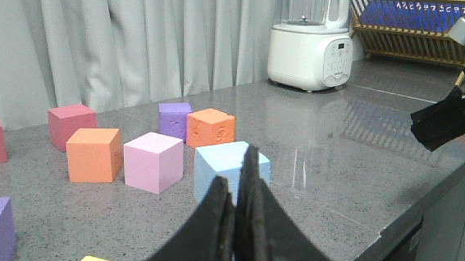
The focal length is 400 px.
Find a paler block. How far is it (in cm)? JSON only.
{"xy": [153, 157], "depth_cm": 54.2}
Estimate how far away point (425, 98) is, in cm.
111.5
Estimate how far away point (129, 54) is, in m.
0.901
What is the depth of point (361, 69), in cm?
148.9
